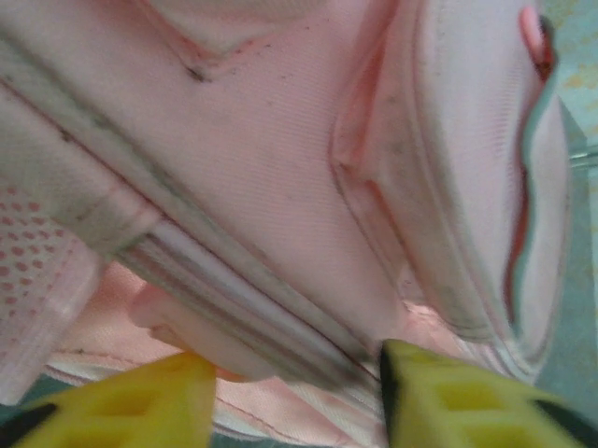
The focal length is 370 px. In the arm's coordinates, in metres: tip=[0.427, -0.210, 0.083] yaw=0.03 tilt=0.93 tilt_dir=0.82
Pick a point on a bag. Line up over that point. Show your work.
Bag: pixel (291, 184)
Spot straight below the gripper: (299, 360)
Gap right in the image: about -0.012 m
Gap up in the image: about 0.042 m
Image right, in the arm's axes = (cos(yaw), sin(yaw)) = (cos(0.03), sin(0.03)) = (1.000, 0.030)
Image up, in the arm's axes = (-sin(yaw), cos(yaw)) = (-0.030, 1.000)
Move = gap right * image right + gap up * image up = -0.012 * (1.000, 0.030) + 0.042 * (-0.030, 1.000) = (-0.013, 0.042) m
Target = tip + move = (0.427, -0.210) + (-0.013, 0.042) = (0.414, -0.168) m
Length of the move = sqrt((-0.013)^2 + 0.042^2) = 0.044 m
Already lined up (within 0.02 m)? 0.044 >= 0.02, so no
